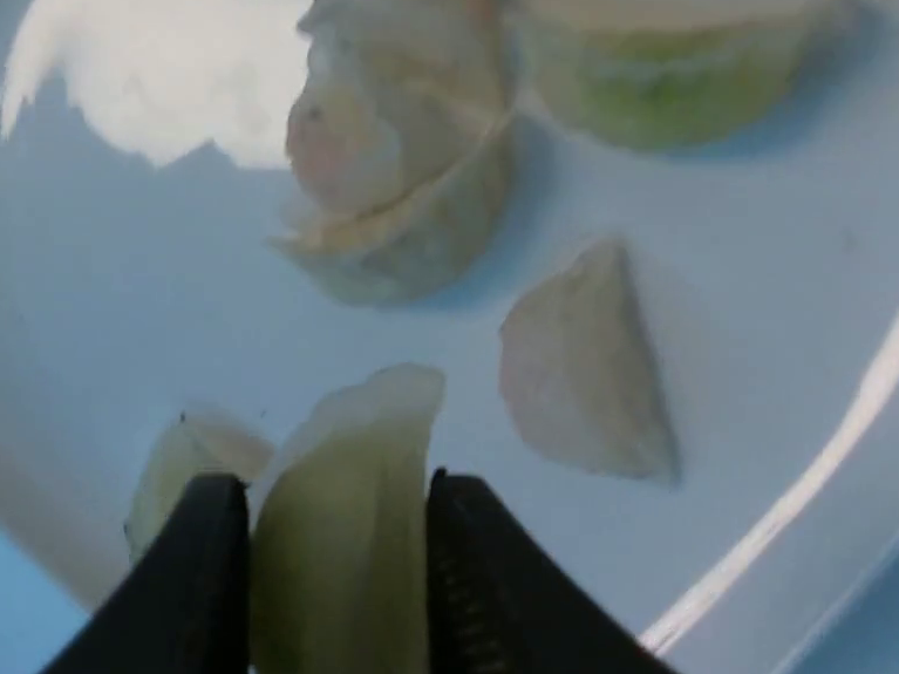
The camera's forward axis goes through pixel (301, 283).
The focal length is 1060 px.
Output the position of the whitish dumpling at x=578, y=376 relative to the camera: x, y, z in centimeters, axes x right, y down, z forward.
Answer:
(5.4, 1.8, 20.9)
